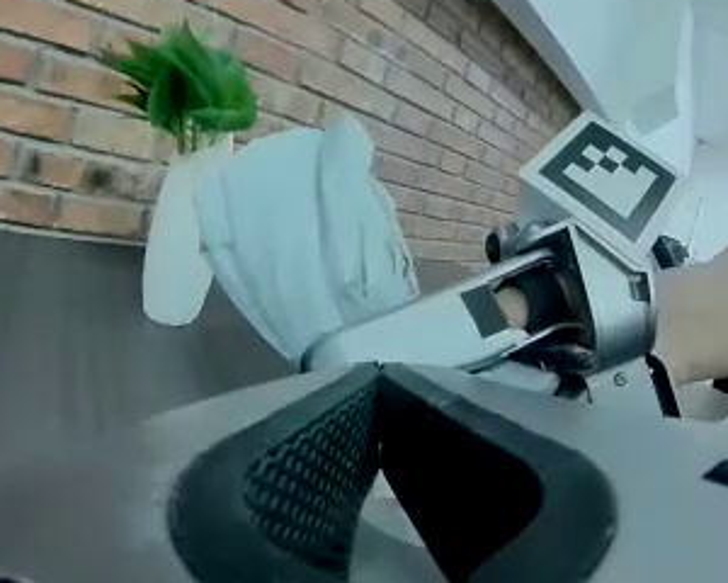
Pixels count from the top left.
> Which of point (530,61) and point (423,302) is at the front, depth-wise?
Looking at point (530,61) and point (423,302), the camera sits closer to point (423,302).
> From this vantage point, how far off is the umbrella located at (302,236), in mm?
From the lens, the umbrella located at (302,236) is about 157 mm away.
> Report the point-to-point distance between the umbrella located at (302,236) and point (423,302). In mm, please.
Between the umbrella located at (302,236) and point (423,302), the distance is 60 mm.
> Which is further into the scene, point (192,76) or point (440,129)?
Out of point (192,76) and point (440,129), the one further from the camera is point (440,129).
